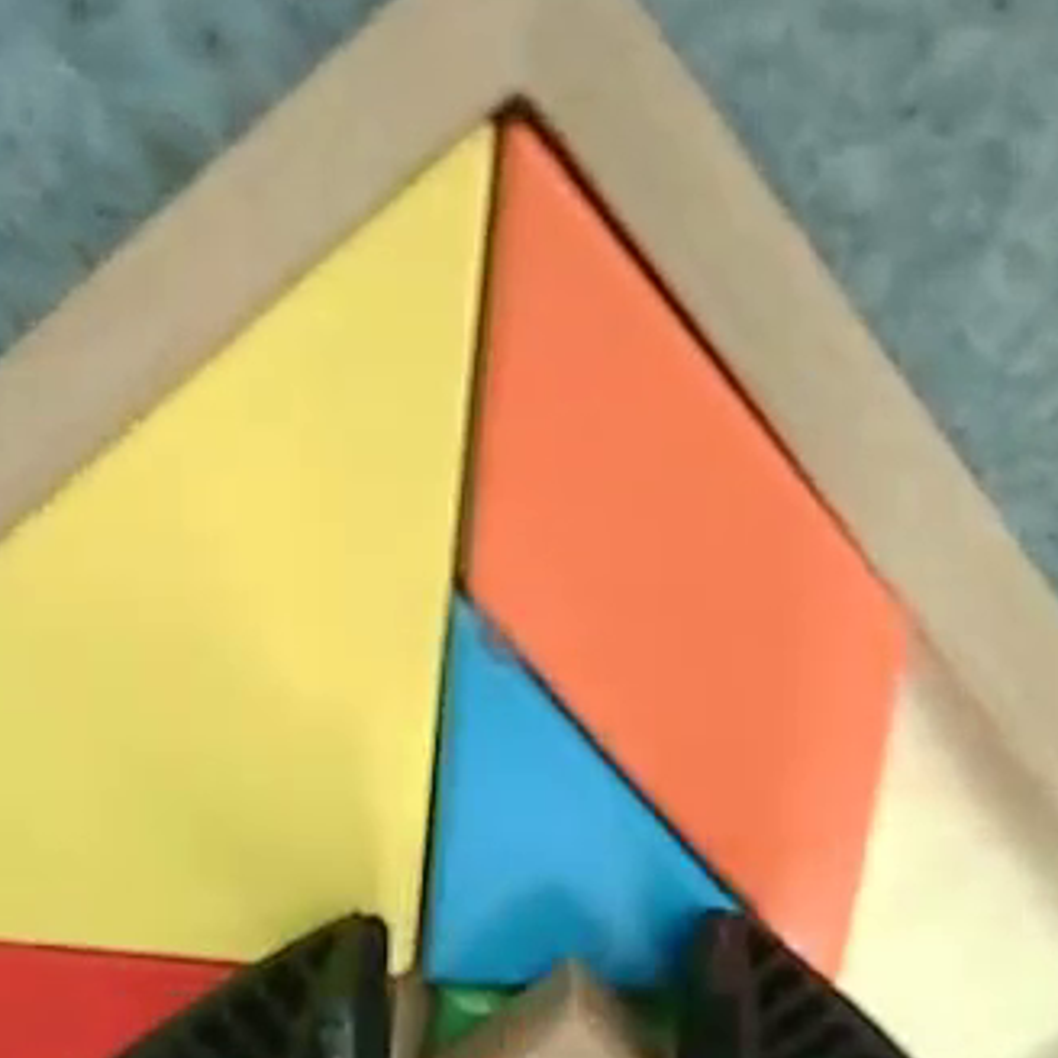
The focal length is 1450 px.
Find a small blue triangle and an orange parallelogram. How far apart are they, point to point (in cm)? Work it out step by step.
Small blue triangle: pixel (530, 849), depth ≈ 12.2 cm
Orange parallelogram: pixel (659, 543), depth ≈ 11.3 cm
Gap across the image ≈ 2.7 cm
Depth gap = 12.2 − 11.3 = 0.9 cm
Total distance = √(gap across the image² + depth gap²) = √(2.7² + 0.9²) = 2.8 cm
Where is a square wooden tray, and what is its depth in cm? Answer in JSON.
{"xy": [804, 398], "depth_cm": 10.9}
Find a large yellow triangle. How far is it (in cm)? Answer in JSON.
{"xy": [162, 656], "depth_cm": 11.6}
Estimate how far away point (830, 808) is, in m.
0.12
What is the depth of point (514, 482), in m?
0.11
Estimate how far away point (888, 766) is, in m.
0.13
